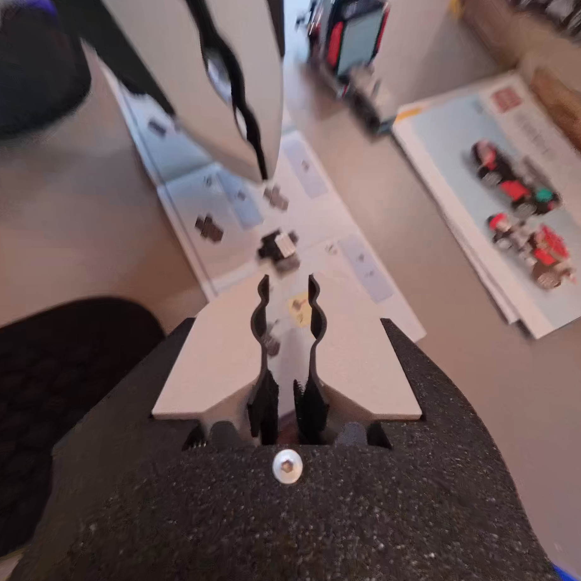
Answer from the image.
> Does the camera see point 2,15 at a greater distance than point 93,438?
Yes
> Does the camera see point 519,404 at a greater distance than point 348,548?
Yes
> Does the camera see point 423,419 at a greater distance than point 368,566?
Yes
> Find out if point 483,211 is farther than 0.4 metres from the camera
No
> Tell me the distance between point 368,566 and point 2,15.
0.421 metres
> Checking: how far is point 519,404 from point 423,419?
0.164 metres
